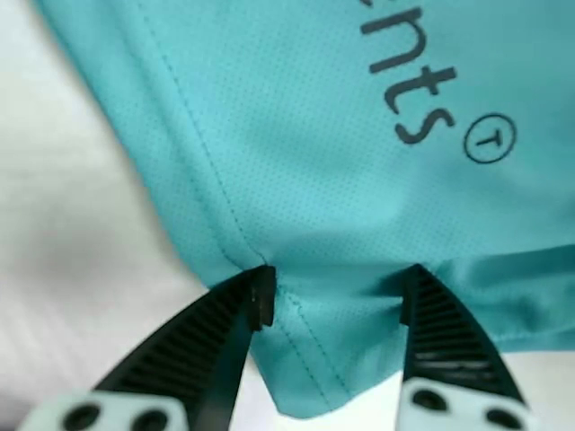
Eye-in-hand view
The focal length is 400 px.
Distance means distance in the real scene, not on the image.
the spot at pixel (491, 299) → the spot at pixel (116, 353) length: 12.1 cm
the spot at pixel (344, 189) camera range: 10.7 cm
the spot at pixel (344, 189)–the spot at pixel (415, 38) distance: 3.9 cm
the spot at pixel (116, 353) z distance from camera: 13.3 cm
the spot at pixel (24, 85) ↔ the spot at pixel (68, 277) distance: 5.2 cm
